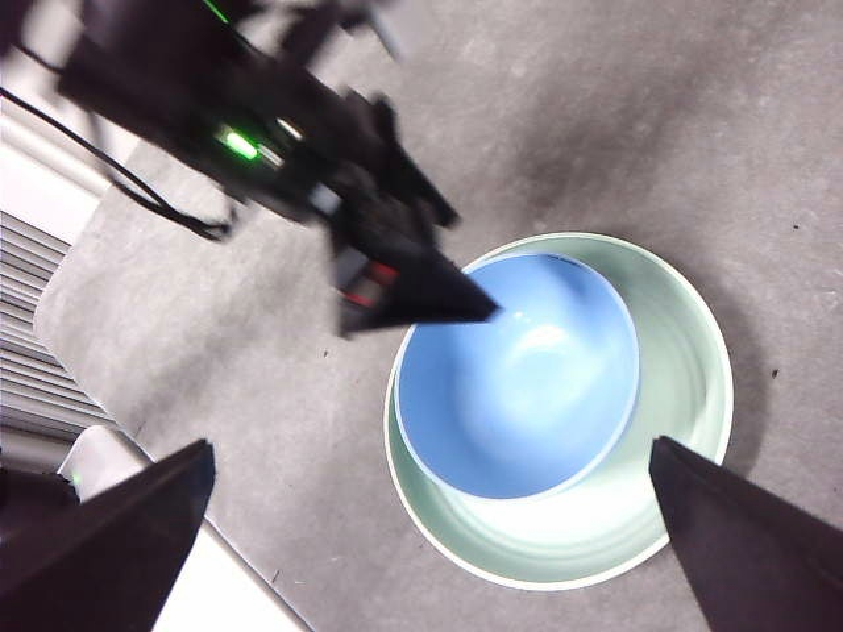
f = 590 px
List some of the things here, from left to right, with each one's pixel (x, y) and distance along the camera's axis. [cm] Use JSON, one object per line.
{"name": "blue bowl", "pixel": [526, 400], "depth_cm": 35.5}
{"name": "light green bowl", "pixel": [599, 528], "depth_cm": 31.1}

